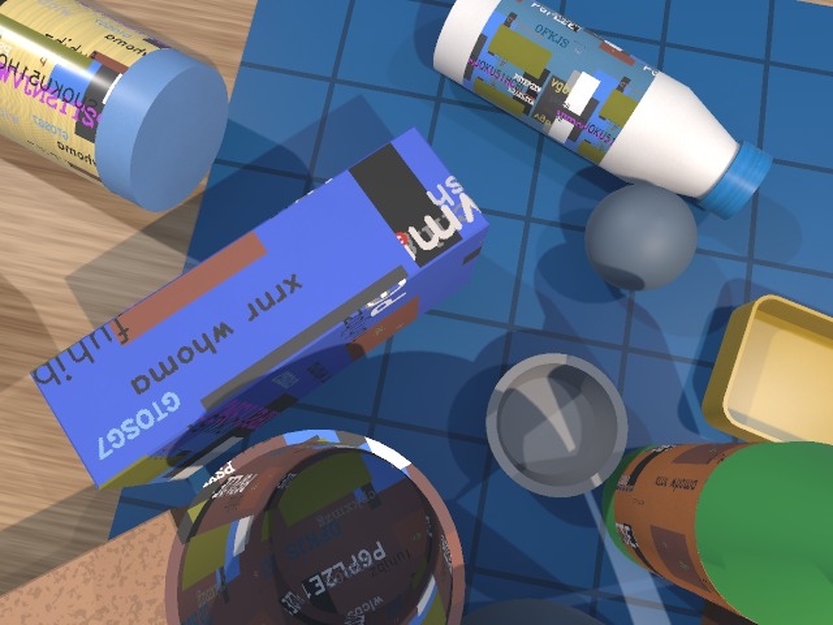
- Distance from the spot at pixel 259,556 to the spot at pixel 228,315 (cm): 9.2 centimetres
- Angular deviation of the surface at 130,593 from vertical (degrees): 90 degrees
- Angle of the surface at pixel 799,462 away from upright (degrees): 22 degrees
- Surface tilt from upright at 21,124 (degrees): 30 degrees
